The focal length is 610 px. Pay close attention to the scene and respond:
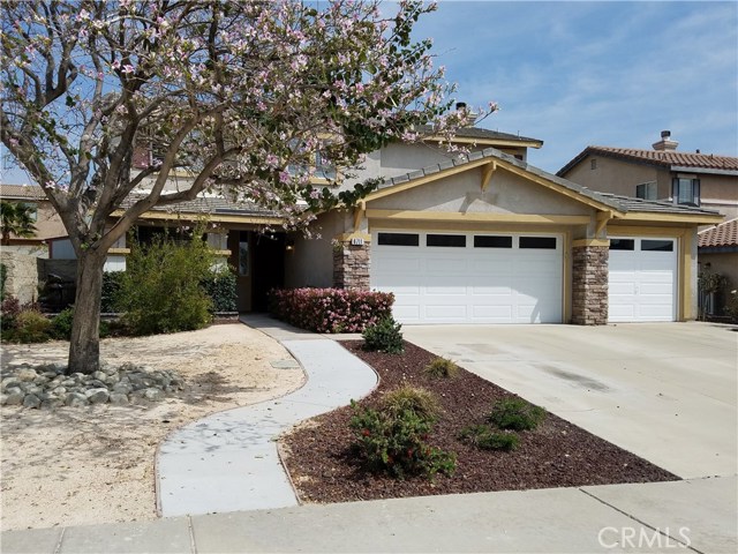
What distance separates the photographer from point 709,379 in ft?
31.0

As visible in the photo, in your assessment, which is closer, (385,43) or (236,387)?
(385,43)

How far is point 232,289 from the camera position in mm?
15625

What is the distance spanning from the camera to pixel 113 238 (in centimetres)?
779

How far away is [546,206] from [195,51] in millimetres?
10922

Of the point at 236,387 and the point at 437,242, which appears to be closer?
the point at 236,387

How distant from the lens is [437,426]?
21.9 ft

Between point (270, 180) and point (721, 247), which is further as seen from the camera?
point (721, 247)

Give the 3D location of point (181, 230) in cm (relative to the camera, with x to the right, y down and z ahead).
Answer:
(-432, -108, 1402)

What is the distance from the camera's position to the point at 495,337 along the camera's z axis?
1301cm

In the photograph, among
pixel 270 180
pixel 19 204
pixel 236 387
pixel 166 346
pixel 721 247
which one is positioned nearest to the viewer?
pixel 270 180

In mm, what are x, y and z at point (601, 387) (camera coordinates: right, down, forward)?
(3339, 1582, 8734)

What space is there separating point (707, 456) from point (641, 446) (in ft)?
1.97

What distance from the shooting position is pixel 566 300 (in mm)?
16188

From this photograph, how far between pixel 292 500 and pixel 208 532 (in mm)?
768

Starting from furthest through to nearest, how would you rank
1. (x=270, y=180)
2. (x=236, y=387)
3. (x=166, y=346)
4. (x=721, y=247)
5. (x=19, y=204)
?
(x=721, y=247) → (x=19, y=204) → (x=166, y=346) → (x=236, y=387) → (x=270, y=180)

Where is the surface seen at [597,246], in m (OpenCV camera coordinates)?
(5.99, -0.80, 15.90)

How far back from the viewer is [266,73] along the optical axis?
6402 mm

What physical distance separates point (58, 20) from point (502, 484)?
744cm

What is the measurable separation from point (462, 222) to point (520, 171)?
188 cm

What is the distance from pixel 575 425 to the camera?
272 inches

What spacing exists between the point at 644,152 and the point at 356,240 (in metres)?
19.2

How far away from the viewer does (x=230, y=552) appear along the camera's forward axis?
12.5 feet
